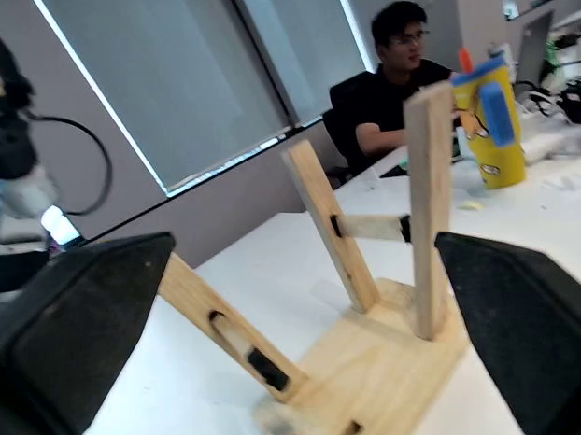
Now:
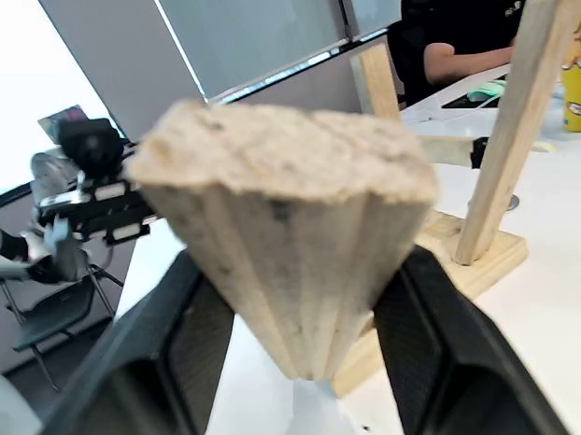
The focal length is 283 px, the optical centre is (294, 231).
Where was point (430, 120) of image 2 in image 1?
[373, 190]
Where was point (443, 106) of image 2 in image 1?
[381, 177]
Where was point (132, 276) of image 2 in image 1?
hidden
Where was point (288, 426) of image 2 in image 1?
out of view
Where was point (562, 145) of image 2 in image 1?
[485, 200]
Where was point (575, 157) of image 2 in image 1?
[499, 210]
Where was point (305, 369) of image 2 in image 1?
out of view
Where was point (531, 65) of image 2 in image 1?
[425, 156]
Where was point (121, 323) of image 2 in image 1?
on the gripper
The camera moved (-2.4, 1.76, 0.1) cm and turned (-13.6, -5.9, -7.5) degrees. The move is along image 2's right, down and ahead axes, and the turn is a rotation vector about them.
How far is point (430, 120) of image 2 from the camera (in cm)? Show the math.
Match in image 1: (373, 190)
Lens distortion: small
Without the rotation = (373, 190) rotated by (13.6, 5.9, 7.5) degrees = (422, 129)
Shift in y = 129 - 120 = 9 px, too small to triangulate
Depth: about 74.3 cm
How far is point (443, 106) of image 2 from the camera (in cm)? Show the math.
Match in image 1: (381, 177)
Lens distortion: small
Without the rotation = (381, 177) rotated by (13.6, 5.9, 7.5) degrees = (434, 115)
Shift in x = 434 - 443 = -9 px, too small to triangulate
Depth: about 79.7 cm
